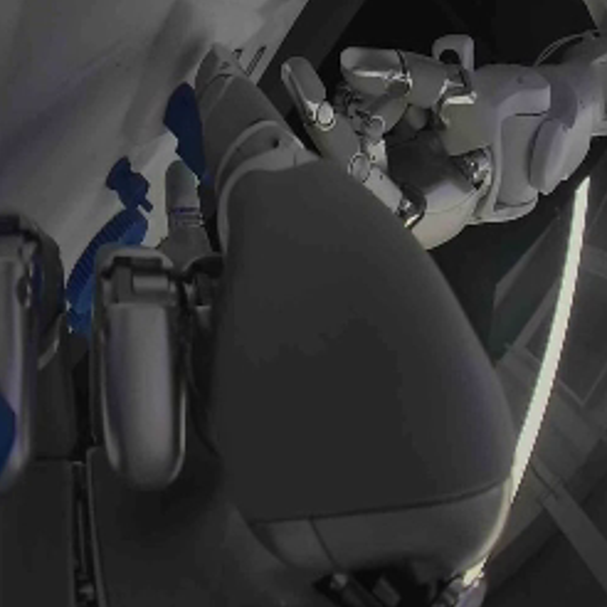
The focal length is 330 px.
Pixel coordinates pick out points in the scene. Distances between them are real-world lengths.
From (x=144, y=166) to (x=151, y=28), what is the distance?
0.082m

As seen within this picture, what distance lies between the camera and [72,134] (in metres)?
0.080

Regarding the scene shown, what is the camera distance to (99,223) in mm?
145

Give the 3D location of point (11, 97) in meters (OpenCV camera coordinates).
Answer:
(-0.063, -0.033, 0.047)

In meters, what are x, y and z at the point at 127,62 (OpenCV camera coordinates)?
(-0.055, -0.059, 0.081)

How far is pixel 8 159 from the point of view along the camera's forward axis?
2.29 inches

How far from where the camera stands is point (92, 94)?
77 millimetres

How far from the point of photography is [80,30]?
0.055 m

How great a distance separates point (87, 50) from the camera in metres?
0.062

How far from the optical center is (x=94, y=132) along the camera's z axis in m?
0.091

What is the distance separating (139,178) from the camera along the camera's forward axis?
127mm

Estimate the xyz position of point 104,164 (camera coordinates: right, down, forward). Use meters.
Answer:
(-0.080, -0.043, 0.112)

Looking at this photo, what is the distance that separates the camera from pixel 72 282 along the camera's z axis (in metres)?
0.150
